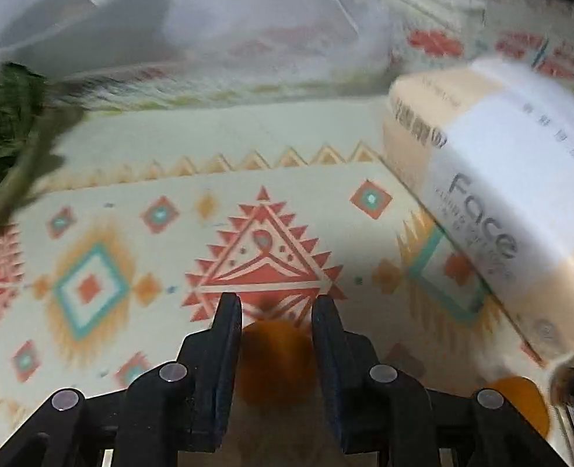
- Estimate how far from the lens the orange fruit at 277,366 is.
- Looking through the camera, the orange fruit at 277,366 is about 4.6 inches away.
- Based on this photo, what's the distance between the tissue pack at 529,188 and the orange fruit at 277,366?
- The direct distance between the tissue pack at 529,188 and the orange fruit at 277,366 works out to 4.4 inches.
- Can you measure the point at 18,63 to the point at 391,133?
- Between the point at 18,63 and the point at 391,133, the distance is 9.9 inches.
- The point at 348,159 or the tissue pack at 529,188: which one is nearer the camera?
- Of the point at 348,159 and the tissue pack at 529,188, the shallower in depth is the tissue pack at 529,188.
- From the camera, how far is the point at 18,63?
- The z-distance from the camera to the point at 18,63 is 7.1 inches.
- What is the depth value of the point at 262,227?
- Relative to the camera, the point at 262,227 sits at a depth of 6.9 inches.
- Check: the point at 391,133 nearer than 5 inches to camera?
- No
